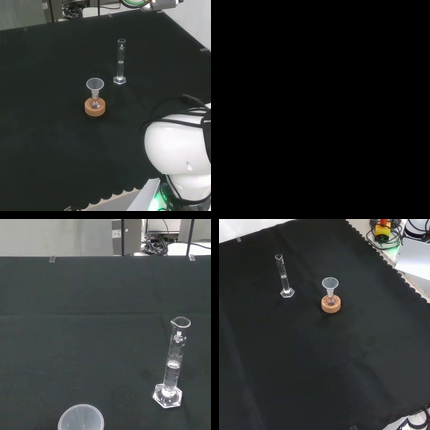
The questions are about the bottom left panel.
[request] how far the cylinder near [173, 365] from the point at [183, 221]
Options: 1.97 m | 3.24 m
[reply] 1.97 m
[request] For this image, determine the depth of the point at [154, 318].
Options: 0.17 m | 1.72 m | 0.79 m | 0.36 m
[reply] 0.79 m
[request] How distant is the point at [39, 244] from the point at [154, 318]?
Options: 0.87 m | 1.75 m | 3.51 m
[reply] 0.87 m
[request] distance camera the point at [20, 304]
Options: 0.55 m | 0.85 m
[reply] 0.85 m
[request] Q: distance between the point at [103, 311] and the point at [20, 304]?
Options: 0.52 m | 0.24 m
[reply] 0.24 m
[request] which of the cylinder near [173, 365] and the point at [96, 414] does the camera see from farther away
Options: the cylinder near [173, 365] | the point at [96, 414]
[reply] the cylinder near [173, 365]
